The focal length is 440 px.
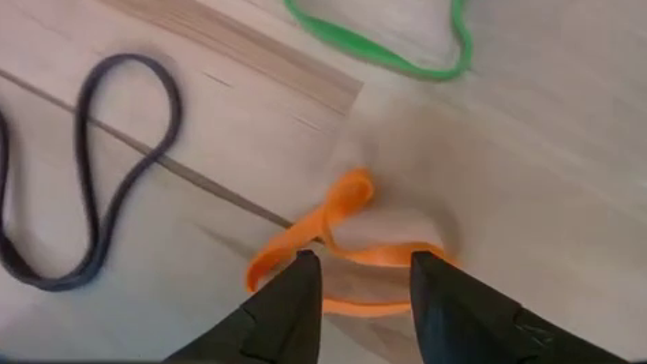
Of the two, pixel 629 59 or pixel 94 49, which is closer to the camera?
pixel 629 59

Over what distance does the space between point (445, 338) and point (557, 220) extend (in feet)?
0.18

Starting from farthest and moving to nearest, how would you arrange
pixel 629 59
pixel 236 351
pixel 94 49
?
pixel 94 49 > pixel 629 59 > pixel 236 351

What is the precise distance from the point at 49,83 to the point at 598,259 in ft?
0.53

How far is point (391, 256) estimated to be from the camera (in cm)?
12.1

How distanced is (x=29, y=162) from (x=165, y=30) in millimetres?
61

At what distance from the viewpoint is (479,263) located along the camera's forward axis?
0.12 metres

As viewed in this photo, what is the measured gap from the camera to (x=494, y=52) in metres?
0.11

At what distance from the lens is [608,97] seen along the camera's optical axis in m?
0.11

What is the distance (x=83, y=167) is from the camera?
13.3cm

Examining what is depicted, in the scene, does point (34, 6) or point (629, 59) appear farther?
point (34, 6)

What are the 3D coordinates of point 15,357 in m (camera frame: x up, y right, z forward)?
(-0.059, -0.103, 0.145)

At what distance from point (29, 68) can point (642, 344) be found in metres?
0.19

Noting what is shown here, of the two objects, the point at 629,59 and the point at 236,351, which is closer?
the point at 236,351

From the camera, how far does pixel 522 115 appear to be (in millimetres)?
113

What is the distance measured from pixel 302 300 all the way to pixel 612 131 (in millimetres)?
89

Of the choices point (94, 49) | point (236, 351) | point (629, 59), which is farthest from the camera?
point (94, 49)

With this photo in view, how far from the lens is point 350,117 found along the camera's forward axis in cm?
12.0

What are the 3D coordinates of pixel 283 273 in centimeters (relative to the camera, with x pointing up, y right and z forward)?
(-1.9, -0.8, 9.1)

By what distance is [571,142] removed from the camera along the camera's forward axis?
0.365 feet

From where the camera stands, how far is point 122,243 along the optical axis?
0.442ft

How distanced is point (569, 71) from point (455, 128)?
0.102 ft

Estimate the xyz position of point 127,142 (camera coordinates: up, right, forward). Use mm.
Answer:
(12, -58, 131)
